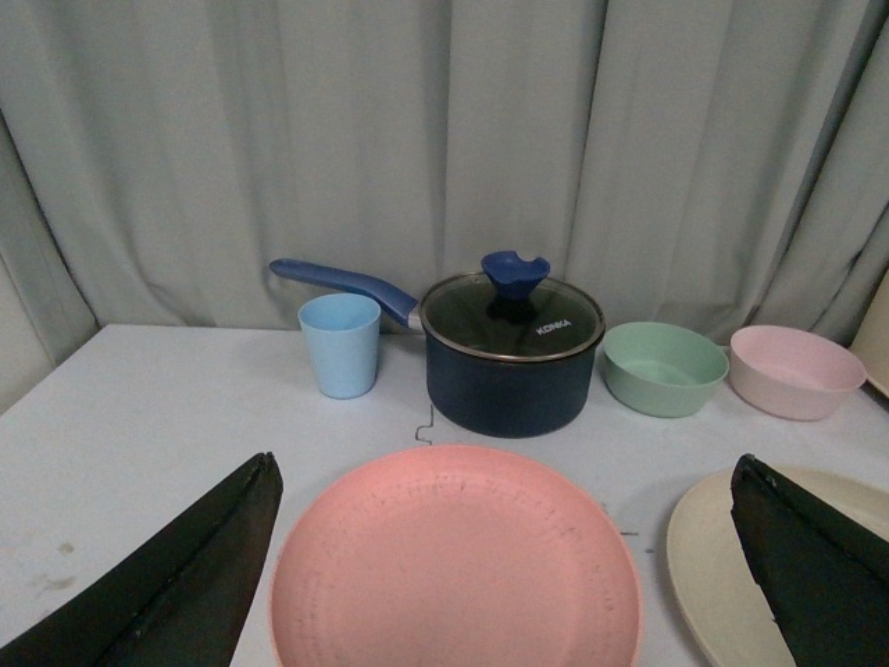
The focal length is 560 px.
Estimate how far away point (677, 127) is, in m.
0.49
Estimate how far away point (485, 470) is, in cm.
43.9
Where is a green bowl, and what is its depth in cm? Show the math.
Position in the image: (664, 368)
Edges: (604, 369), (727, 369)
Apparent size = 727 - 604 = 123 px
Real size: about 11.8 cm
Distance from the camera = focal length * real size / apparent size = 560 * 11.8 / 123 = 53.7 cm
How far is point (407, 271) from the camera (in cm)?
58.5
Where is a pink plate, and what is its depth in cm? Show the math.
Position in the image: (446, 555)
Edges: (279, 555), (629, 555)
Apparent size = 629 - 279 = 350 px
Real size: about 22.3 cm
Distance from the camera = focal length * real size / apparent size = 560 * 22.3 / 350 = 35.7 cm
